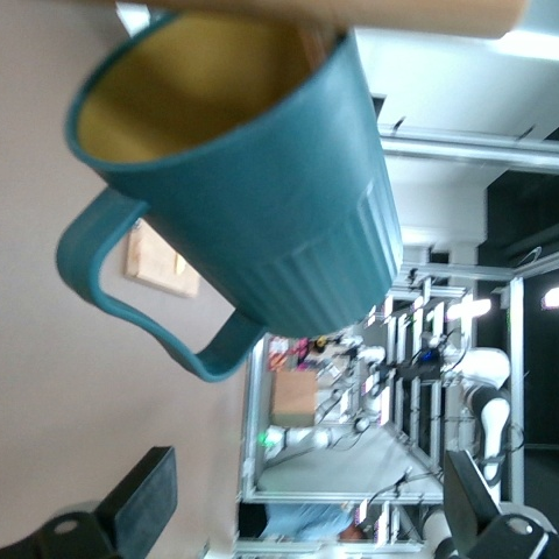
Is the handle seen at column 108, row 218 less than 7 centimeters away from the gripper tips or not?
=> no
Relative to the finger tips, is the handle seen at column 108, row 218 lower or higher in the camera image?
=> higher
